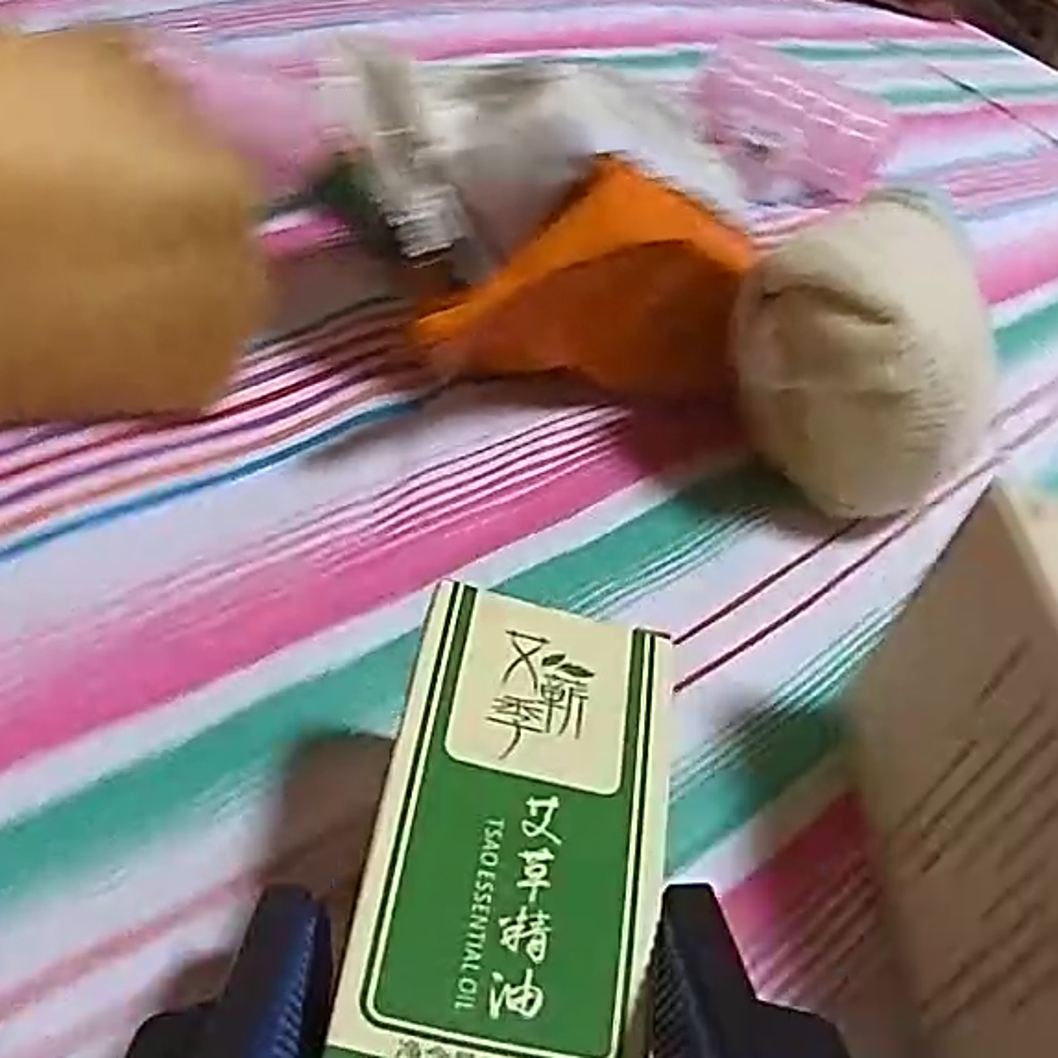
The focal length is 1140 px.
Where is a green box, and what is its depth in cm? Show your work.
Location: (501, 913)
Opposite edges: (368, 866), (652, 935)
Size in the image = √((652 − 368)² + (935 − 866)²) = 292 px
Actual size ≈ 2.9 cm
Distance = focal length × actual size ÷ size in the image = 1140 × 2.9 ÷ 292 = 11.3 cm
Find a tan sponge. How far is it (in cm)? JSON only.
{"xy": [30, 239], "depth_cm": 16.6}
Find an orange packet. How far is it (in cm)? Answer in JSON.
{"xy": [602, 276], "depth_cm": 19.7}
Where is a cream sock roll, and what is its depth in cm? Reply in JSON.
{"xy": [861, 359], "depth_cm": 19.0}
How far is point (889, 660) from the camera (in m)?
0.168
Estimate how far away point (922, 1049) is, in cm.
14.0
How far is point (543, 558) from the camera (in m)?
0.196
